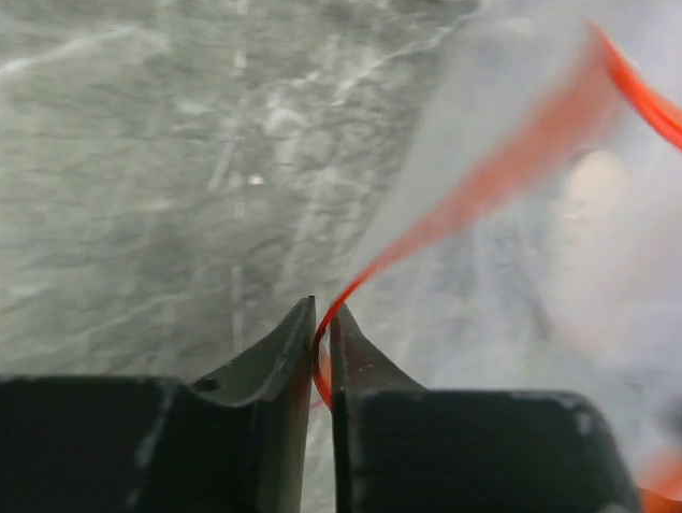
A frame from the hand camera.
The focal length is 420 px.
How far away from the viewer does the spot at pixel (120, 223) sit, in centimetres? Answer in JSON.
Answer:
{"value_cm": 17.1}
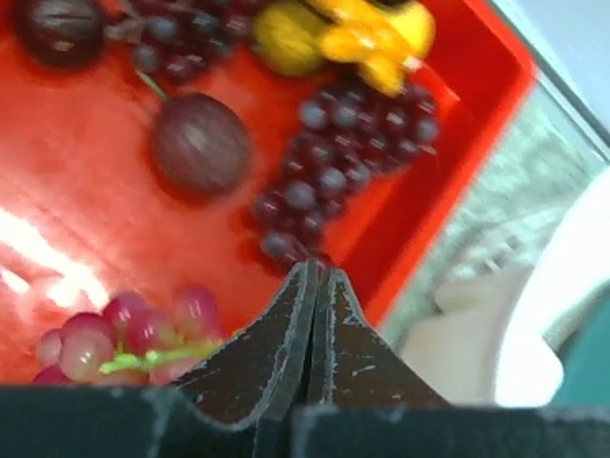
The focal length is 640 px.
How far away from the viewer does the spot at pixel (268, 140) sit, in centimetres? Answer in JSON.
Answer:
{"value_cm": 44.8}
